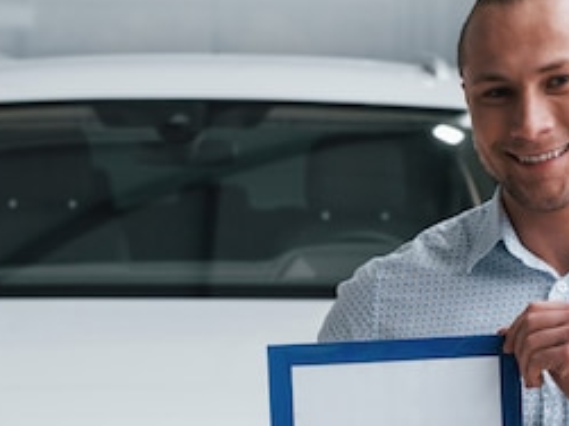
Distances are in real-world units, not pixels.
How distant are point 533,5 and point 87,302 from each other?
95.0 inches

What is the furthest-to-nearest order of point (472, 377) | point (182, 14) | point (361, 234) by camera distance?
point (182, 14)
point (361, 234)
point (472, 377)

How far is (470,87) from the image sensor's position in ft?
5.84

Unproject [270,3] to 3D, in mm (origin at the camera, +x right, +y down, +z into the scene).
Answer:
(-45, -698, 7151)

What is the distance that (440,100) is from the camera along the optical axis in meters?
4.44

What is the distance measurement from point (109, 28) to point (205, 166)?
114 inches

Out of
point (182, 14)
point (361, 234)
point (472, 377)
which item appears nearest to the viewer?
point (472, 377)

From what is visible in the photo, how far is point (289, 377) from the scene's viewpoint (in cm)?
176

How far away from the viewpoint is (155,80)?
4552 mm

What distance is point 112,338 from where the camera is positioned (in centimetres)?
374

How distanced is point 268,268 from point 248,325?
0.36m

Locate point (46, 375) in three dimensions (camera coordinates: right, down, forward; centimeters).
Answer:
(-39, 27, 351)

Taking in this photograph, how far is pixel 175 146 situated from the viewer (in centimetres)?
439

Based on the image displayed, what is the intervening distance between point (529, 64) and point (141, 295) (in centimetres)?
244

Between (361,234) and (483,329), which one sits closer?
(483,329)

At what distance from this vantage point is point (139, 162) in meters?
4.37

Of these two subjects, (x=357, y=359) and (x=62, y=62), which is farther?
(x=62, y=62)

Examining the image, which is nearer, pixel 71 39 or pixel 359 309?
pixel 359 309

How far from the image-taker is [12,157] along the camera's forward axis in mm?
4439

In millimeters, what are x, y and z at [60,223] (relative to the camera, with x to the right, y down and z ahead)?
(-454, 21, 4326)

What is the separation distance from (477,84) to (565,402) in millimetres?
287

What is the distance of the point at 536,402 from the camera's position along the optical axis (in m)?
1.83

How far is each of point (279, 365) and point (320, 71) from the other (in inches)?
117
